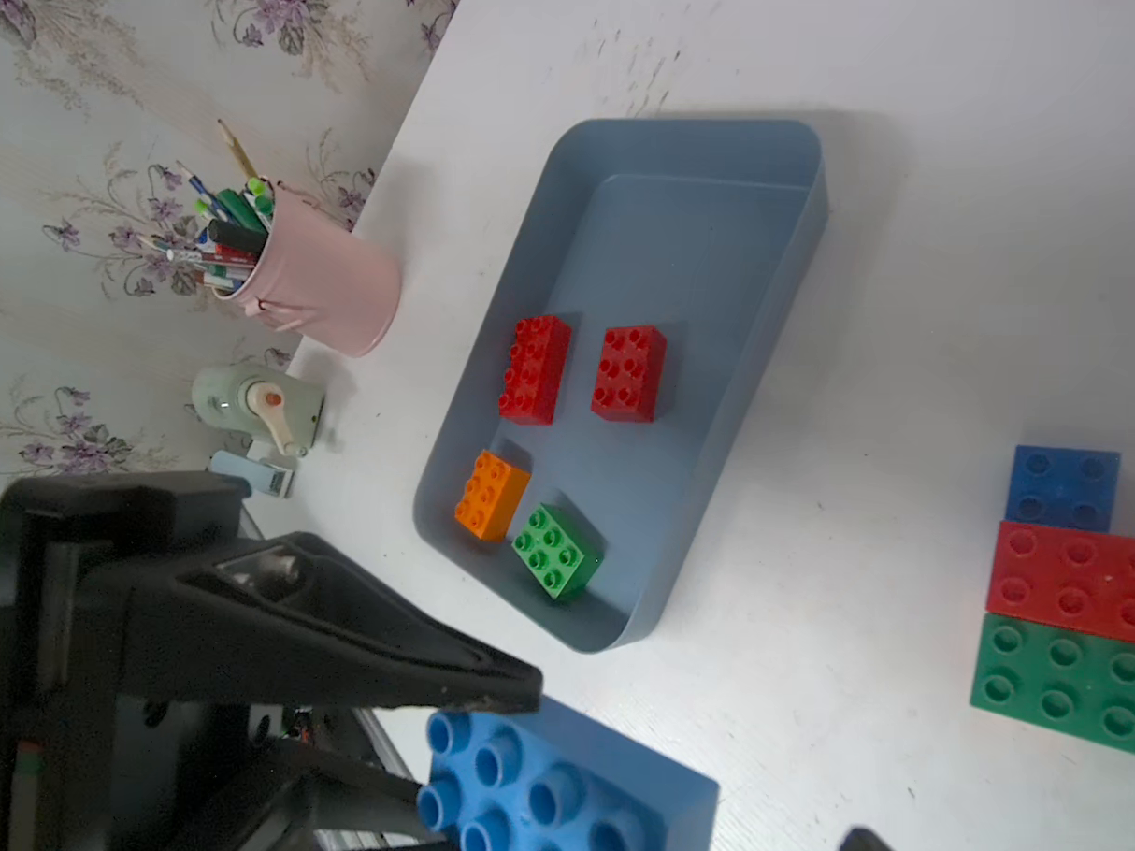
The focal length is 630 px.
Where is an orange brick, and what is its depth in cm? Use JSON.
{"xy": [495, 489], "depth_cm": 40.3}
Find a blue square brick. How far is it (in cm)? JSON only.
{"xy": [569, 813], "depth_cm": 12.1}
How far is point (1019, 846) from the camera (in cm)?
23.6
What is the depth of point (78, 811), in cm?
12.0
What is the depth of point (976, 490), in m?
0.27
